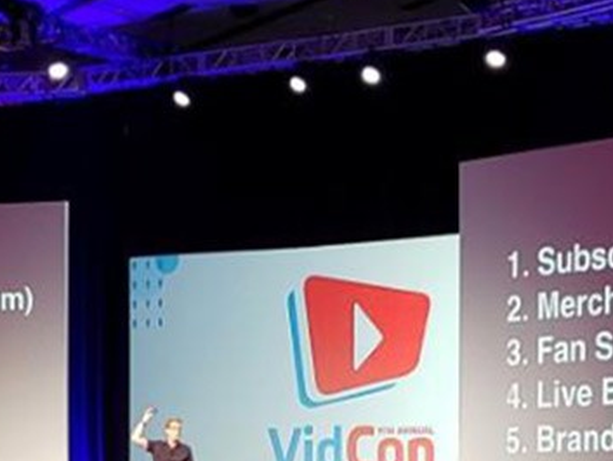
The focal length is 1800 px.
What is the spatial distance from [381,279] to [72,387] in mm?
3582

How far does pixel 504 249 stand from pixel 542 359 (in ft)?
3.35

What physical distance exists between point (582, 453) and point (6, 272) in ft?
20.8

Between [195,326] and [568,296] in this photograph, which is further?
[195,326]

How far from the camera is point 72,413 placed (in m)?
18.4

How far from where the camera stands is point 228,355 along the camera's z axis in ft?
58.2

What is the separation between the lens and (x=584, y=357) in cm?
1443

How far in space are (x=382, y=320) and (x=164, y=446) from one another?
2.53 m

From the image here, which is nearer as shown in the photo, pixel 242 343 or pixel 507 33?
pixel 507 33

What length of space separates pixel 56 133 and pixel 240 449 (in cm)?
384

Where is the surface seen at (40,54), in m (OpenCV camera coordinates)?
(-2.61, -1.72, 17.77)

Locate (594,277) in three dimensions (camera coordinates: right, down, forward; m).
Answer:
(2.30, 0.38, 14.38)

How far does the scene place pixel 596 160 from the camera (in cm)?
1450

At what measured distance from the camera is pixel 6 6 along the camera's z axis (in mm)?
16273

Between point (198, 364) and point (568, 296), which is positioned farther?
point (198, 364)

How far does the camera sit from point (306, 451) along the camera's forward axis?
1721 cm

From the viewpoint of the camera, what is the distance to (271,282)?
17641 mm

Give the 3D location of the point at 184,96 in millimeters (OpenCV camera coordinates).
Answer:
(-1195, -1311, 17793)

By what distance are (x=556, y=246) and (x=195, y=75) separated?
410 cm

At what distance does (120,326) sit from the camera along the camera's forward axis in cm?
1869

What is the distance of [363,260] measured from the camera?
17.1 meters
